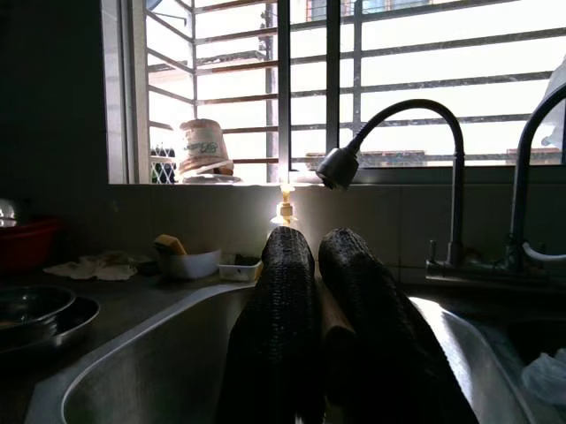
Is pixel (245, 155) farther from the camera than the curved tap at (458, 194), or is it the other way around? pixel (245, 155)
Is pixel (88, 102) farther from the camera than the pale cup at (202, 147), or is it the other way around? pale cup at (202, 147)
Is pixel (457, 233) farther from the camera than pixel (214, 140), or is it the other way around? pixel (214, 140)
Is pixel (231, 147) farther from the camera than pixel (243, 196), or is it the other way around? pixel (231, 147)
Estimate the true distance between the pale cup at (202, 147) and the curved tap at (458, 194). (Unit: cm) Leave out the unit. 74.3
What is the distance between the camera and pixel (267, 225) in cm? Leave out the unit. 74.6
